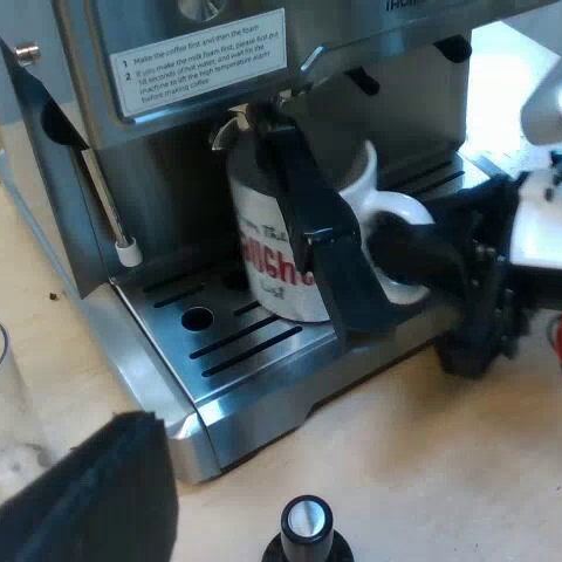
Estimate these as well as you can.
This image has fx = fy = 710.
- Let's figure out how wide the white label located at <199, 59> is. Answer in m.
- 0.024 m
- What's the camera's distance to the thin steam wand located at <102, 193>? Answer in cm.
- 38.5 cm
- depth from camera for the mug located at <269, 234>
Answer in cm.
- 37.7 cm
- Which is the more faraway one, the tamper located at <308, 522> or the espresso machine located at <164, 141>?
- The espresso machine
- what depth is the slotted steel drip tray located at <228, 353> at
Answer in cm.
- 41.3 cm
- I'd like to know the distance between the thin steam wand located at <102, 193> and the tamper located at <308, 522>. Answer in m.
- 0.205 m
